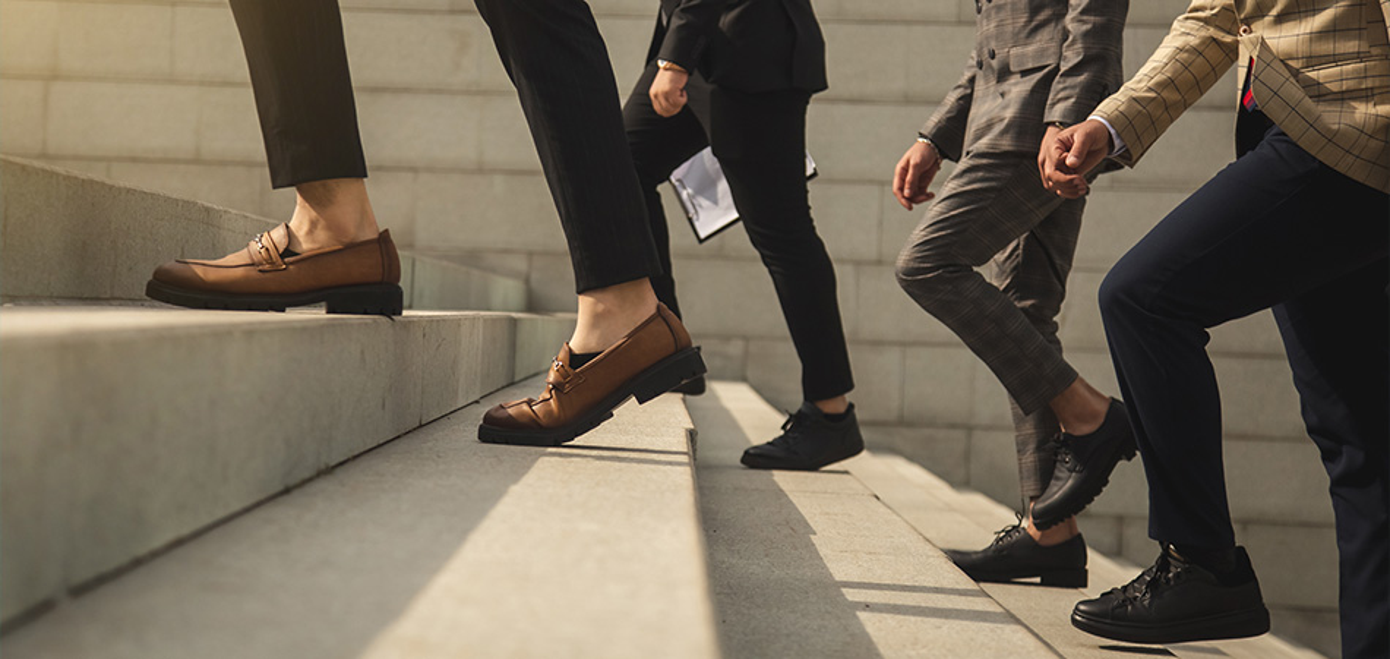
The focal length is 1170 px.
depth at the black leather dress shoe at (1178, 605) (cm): 148.4
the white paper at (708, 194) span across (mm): 202
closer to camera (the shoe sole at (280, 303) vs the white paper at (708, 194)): shoe sole
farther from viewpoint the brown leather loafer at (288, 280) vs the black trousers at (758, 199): black trousers
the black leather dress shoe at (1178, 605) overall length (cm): 24.5
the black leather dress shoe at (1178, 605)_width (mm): 118
